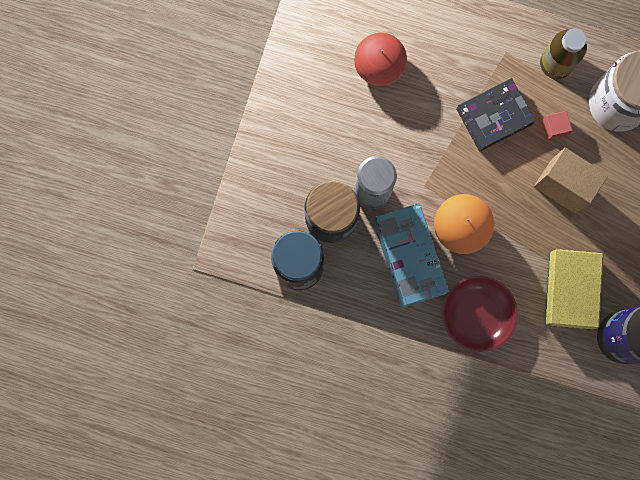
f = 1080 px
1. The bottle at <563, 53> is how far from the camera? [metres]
1.5
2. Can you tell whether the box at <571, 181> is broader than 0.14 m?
no
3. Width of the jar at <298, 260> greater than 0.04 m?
yes
